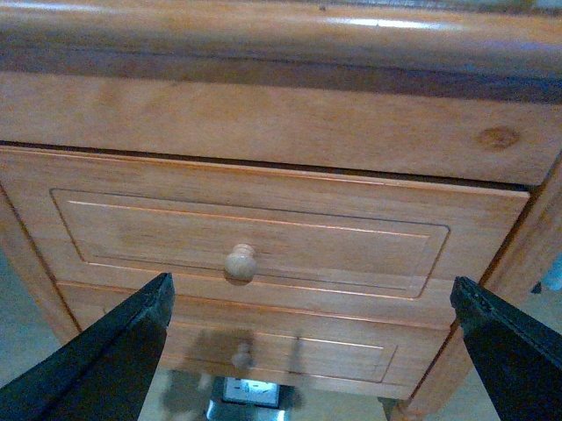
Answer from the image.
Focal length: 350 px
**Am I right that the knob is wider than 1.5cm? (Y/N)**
Y

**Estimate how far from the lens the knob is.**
27.5cm

